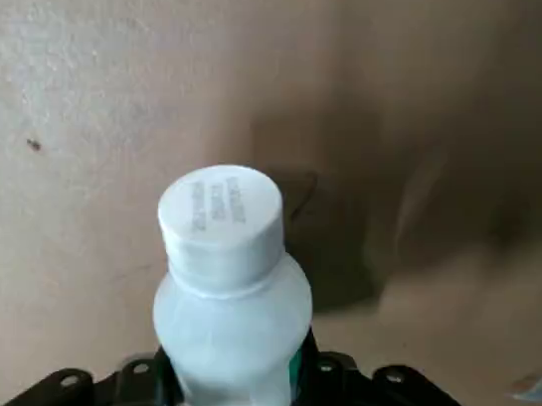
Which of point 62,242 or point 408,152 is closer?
point 408,152

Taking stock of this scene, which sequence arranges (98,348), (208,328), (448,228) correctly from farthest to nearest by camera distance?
(98,348)
(448,228)
(208,328)

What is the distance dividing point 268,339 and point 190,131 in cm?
6.0

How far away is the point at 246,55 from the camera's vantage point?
9.3 cm

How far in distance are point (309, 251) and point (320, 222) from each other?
0.01 m

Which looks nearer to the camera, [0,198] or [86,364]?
[0,198]

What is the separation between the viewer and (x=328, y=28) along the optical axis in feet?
0.28

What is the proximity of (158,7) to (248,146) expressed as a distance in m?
0.04

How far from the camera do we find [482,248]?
13.0 cm

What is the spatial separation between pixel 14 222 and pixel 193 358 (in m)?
0.09

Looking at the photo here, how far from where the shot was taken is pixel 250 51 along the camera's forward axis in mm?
92

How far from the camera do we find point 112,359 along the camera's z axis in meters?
0.21

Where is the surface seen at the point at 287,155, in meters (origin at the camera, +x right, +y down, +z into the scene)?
(0.005, -0.014, 0.112)

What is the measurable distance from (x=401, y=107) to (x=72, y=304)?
161 millimetres

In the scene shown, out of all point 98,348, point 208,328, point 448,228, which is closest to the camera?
point 208,328

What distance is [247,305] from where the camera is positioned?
0.304 ft

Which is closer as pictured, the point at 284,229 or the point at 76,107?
the point at 76,107

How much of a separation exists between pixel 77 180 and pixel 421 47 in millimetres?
108

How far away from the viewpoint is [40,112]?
10.8 cm

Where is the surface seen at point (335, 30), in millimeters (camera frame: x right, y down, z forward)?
(15, -40, 87)

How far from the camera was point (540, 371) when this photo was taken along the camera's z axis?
181mm

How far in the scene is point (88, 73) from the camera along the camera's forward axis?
0.10 metres

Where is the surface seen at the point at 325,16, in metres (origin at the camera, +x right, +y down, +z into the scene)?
(0.012, -0.042, 0.085)
